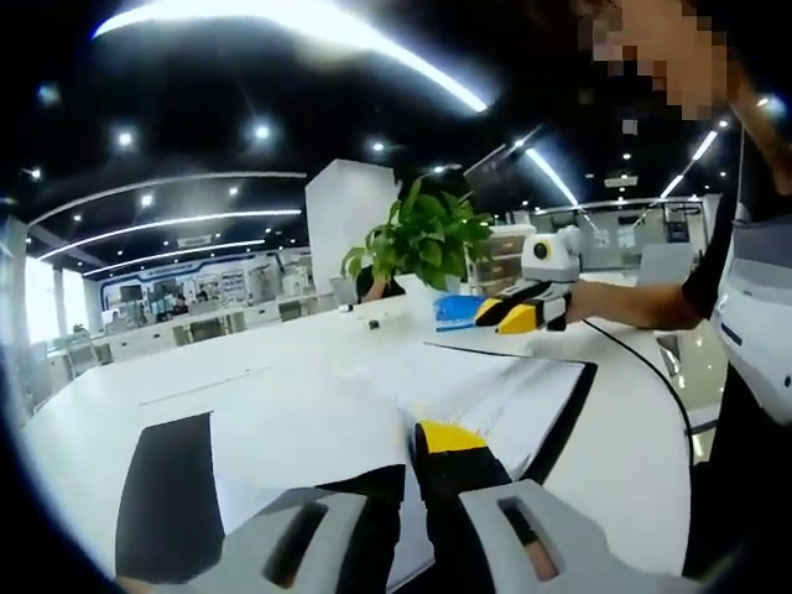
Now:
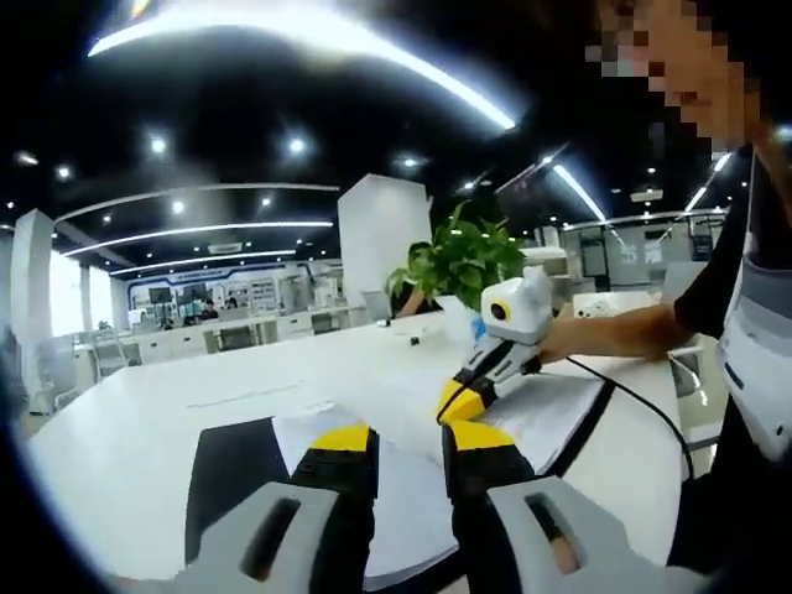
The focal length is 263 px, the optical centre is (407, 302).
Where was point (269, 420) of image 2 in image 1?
[207, 414]
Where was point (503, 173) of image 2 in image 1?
[473, 156]
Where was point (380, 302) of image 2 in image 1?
[346, 287]
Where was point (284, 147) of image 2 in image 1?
[250, 135]
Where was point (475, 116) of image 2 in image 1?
[446, 100]
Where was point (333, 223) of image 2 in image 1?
[301, 210]
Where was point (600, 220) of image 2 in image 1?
[573, 205]
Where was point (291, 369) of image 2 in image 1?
[244, 359]
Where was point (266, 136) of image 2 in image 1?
[233, 124]
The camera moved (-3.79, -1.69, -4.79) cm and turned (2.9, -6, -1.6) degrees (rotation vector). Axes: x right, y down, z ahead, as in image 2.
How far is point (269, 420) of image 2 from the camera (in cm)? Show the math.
Same point in image 1: (207, 414)
Lens distortion: too large to triangulate
Depth ≈ 31.1 cm
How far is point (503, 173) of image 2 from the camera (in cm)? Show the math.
Same point in image 1: (473, 156)
Lens distortion: too large to triangulate
Depth ≈ 391.1 cm
